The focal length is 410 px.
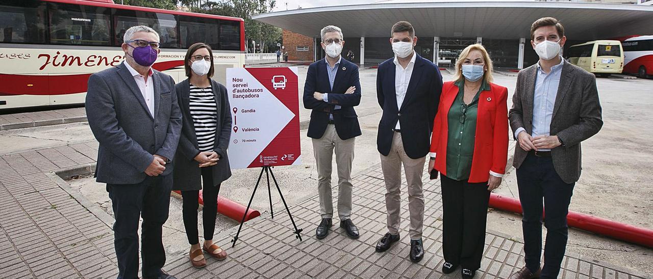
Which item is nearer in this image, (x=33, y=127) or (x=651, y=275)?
(x=651, y=275)

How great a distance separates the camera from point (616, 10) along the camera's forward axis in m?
30.9

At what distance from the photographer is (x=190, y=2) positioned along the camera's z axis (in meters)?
45.0

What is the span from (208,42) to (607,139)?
1283 centimetres

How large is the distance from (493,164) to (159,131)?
2539 millimetres

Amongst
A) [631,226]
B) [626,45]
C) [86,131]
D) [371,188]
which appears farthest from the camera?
[626,45]

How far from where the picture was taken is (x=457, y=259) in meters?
3.45

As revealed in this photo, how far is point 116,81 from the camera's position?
2760mm

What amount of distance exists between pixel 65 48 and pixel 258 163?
10936 mm

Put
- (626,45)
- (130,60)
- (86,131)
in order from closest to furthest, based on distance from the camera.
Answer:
1. (130,60)
2. (86,131)
3. (626,45)

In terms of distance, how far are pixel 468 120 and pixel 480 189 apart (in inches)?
22.7

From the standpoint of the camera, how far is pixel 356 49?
156 feet

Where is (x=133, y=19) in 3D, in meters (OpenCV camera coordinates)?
(-6.19, -3.85, 13.02)

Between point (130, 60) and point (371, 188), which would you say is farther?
point (371, 188)

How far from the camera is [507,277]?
3340mm

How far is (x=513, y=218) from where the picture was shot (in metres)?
4.76

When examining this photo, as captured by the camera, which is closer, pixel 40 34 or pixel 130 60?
pixel 130 60

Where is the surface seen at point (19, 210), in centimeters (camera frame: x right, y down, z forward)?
(-353, 82, 468)

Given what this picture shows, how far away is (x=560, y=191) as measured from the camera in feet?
9.74

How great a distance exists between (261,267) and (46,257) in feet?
6.36

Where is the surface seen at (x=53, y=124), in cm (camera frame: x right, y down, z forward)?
(-710, -38, 1057)

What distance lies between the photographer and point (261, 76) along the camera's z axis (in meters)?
4.02

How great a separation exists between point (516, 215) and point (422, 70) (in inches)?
94.5
